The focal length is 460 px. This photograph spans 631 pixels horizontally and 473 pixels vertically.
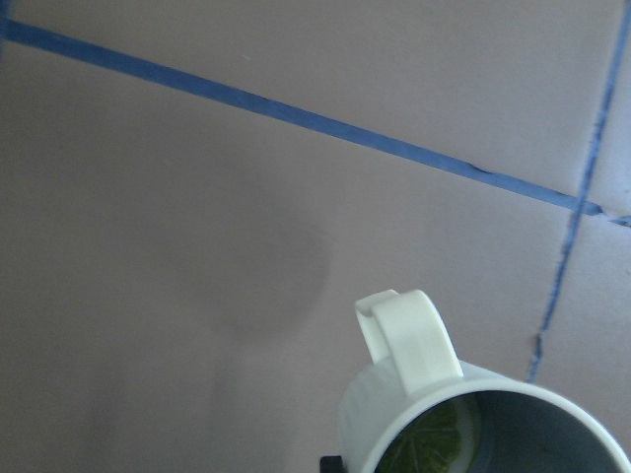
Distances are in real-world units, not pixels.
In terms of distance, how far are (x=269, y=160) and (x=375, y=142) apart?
0.070 m

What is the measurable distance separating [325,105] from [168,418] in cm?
20.7

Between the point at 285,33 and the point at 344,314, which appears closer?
the point at 285,33

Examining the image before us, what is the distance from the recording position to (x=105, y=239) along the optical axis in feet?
0.798

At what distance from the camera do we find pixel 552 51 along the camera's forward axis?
33.3 centimetres

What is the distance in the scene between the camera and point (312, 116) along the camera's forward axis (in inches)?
10.87

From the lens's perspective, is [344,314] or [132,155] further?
[344,314]

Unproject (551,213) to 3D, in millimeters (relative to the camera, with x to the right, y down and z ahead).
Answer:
(180, -20, 351)

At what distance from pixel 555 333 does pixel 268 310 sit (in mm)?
239

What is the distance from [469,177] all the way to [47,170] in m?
0.258

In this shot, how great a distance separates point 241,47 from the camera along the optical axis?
256mm

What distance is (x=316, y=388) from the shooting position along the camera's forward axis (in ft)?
0.976

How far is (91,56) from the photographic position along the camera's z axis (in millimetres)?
232

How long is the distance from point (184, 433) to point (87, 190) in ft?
0.489

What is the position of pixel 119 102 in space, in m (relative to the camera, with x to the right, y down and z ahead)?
(-0.102, -0.071, 0.238)

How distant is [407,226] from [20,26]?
0.241 metres

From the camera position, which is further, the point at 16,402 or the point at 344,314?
the point at 344,314

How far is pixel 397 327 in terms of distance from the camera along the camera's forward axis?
0.159 meters

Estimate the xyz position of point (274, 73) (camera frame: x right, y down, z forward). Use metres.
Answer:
(-0.024, -0.096, 0.265)

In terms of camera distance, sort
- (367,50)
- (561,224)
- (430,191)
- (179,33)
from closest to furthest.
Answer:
(179,33) < (367,50) < (430,191) < (561,224)

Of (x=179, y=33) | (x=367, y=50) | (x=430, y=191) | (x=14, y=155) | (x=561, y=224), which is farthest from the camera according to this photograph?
(x=561, y=224)

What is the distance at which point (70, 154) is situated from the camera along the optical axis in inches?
9.17

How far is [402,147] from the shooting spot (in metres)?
0.299
